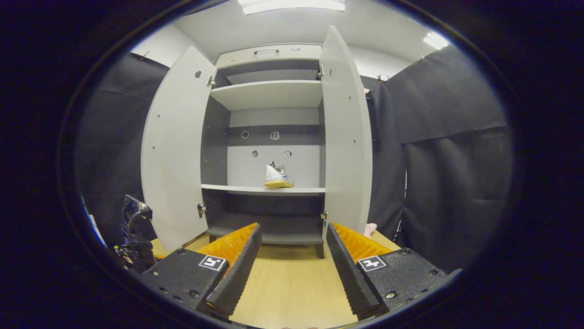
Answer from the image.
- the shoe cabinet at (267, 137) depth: 74.0 cm
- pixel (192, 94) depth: 36.1 cm
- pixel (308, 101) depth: 65.1 cm
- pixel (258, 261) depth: 44.4 cm
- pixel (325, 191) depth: 45.9 cm
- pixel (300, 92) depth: 56.1 cm
